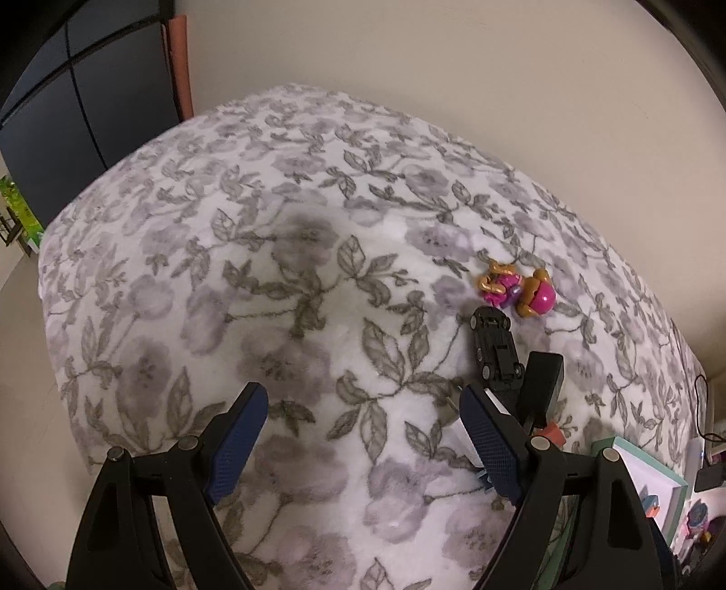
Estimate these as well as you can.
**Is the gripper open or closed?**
Open

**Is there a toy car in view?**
Yes

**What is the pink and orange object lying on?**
A floral cloth

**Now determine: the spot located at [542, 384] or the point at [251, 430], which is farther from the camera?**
the spot located at [542, 384]

